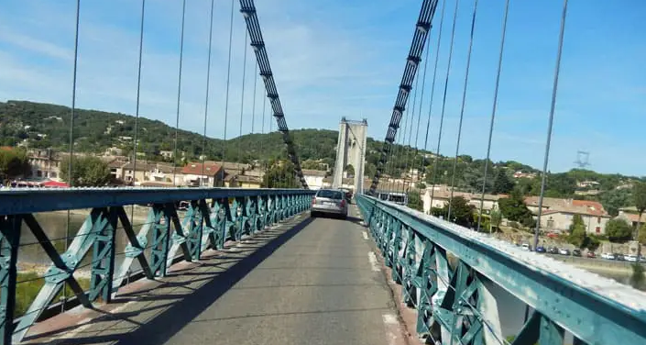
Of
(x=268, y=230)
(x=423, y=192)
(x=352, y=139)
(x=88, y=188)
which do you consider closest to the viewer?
(x=88, y=188)

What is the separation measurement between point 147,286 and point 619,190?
499cm

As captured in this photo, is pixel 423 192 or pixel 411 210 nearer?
pixel 411 210

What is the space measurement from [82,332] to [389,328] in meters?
2.77

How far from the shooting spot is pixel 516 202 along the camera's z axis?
786 cm

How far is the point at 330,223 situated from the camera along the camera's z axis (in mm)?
20568

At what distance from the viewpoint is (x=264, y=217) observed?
14.6 meters

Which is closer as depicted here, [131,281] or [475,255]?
[475,255]

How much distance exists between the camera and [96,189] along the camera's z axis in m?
4.62

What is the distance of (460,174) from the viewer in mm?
10131

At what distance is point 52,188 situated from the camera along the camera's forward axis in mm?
3960

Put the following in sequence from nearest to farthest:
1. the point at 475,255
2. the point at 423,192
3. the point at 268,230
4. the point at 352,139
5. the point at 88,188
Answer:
the point at 475,255 < the point at 88,188 < the point at 268,230 < the point at 423,192 < the point at 352,139

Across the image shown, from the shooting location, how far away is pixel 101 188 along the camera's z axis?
4.78m

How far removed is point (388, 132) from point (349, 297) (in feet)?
127

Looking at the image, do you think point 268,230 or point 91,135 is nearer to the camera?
point 91,135

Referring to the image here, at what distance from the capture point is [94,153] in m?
8.48

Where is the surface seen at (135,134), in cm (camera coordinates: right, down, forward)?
(-273, -55, 779)

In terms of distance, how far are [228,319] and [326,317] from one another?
104cm

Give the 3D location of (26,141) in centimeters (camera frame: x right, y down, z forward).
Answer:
(-385, -40, 694)

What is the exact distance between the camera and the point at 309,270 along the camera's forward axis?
8406 millimetres

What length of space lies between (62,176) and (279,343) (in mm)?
3701

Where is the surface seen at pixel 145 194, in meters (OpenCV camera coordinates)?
(-1.92, 0.24, 5.77)

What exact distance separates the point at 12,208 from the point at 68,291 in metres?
7.38
